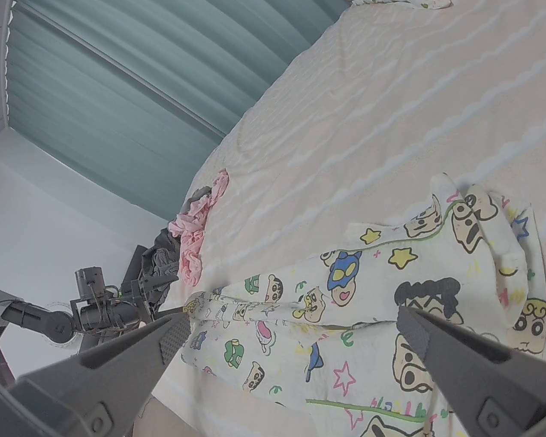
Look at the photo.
- Which one is farther, camera-wise: the spot at pixel <356, 200> or the spot at pixel <108, 272>?
- The spot at pixel <108, 272>.
- At what distance from the camera does the spot at pixel <149, 37> appear? Roughly is fine.
- 1.1 m.
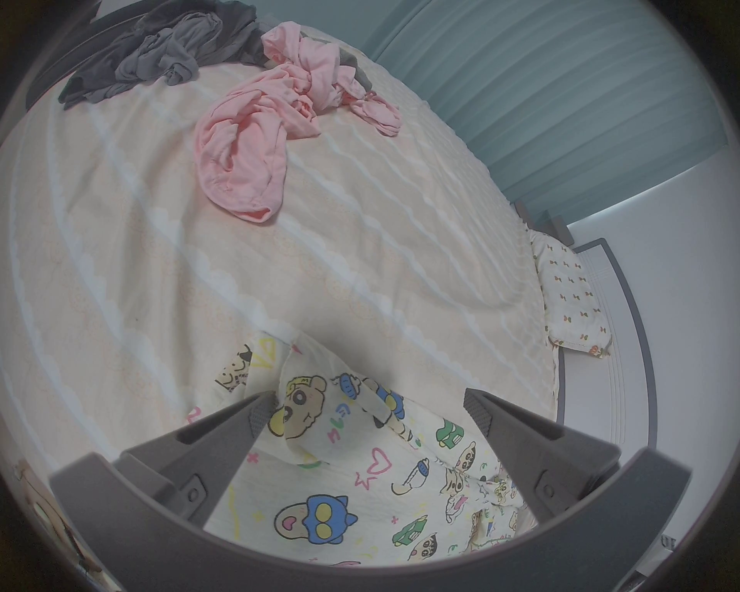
- Which one is farther, camera-wise: the spot at pixel <356, 132> or the spot at pixel <512, 293>?
- The spot at pixel <512, 293>.
- At what distance from the camera does the spot at pixel <436, 328> appear? Roughly is fine.
- 0.2 m.
